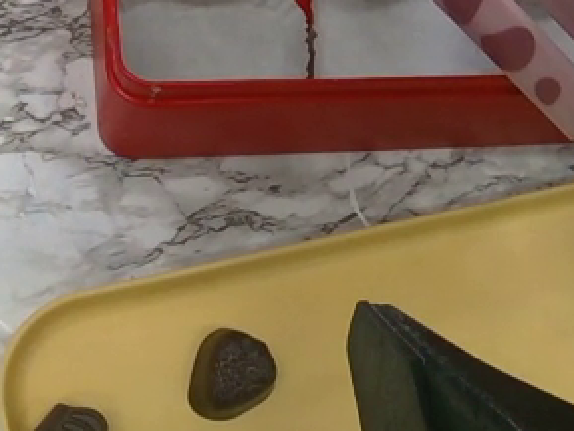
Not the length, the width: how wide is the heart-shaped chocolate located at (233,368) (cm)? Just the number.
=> 2.9
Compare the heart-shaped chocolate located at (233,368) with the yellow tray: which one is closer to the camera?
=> heart-shaped chocolate
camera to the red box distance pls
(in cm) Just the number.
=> 26.3
